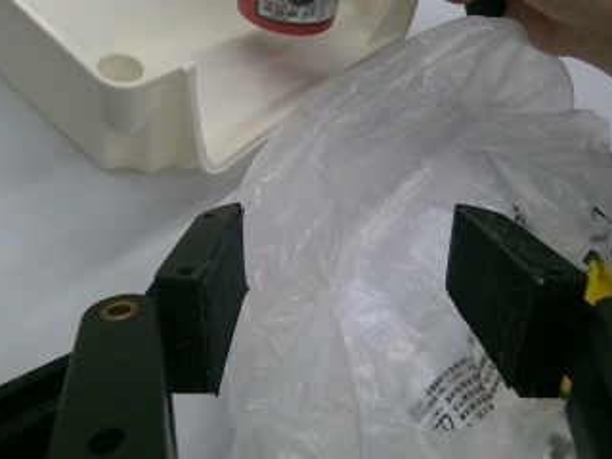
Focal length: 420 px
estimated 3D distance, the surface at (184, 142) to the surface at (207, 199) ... 38 millimeters
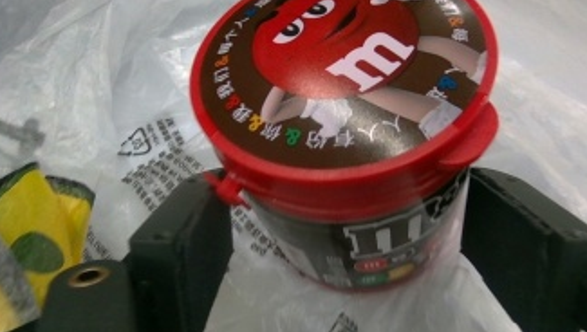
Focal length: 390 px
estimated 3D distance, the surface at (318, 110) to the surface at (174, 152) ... 112 millimeters
